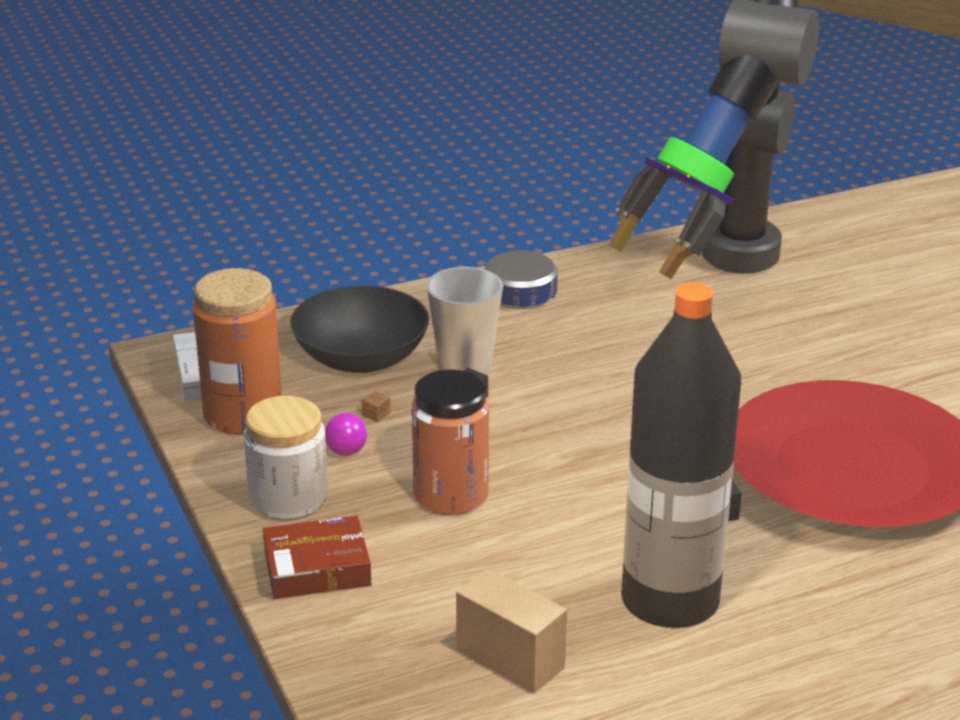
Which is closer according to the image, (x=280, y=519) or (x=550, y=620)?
(x=550, y=620)

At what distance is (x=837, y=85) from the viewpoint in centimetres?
431.5

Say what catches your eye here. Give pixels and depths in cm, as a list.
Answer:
- jar [450,441]: 158.3 cm
- plate [851,452]: 171.9 cm

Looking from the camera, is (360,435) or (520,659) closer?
(520,659)

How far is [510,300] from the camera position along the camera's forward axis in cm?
196.2

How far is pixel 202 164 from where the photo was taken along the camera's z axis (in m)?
3.905

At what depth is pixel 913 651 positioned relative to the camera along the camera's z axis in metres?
1.471

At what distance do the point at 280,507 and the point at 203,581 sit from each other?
3.494 feet

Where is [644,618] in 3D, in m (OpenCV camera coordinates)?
(0.144, 0.226, 1.501)

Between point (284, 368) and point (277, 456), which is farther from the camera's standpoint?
point (284, 368)

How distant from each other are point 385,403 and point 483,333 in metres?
0.130

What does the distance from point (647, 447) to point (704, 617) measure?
0.185 meters

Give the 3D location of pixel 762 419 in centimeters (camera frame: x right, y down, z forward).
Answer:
(28.8, 6.1, 175.0)

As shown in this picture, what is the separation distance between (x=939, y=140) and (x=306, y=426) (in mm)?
2802

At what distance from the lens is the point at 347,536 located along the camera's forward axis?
5.120 ft

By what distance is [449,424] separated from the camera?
1.575 m

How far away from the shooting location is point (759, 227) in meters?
2.036

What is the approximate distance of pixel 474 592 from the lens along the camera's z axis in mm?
1435
